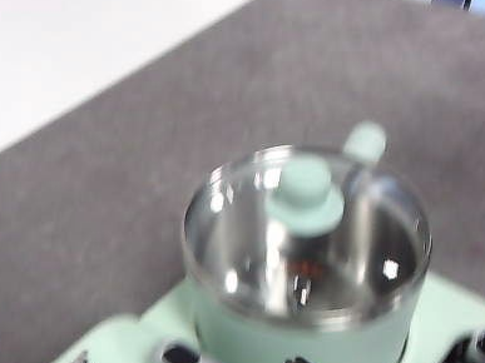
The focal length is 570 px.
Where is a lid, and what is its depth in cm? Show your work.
Pixel: (302, 235)
Edges: (189, 270), (420, 207)
Span in pixels = √((420 - 189)² + (270 - 207)²) = 239 px
Real span ≈ 15.5 cm
Distance = focal length · real span / span in pixels = 570 · 15.5 / 239 = 37.0 cm
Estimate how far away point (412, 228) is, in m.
0.366
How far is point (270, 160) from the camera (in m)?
0.405
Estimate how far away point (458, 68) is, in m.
0.768
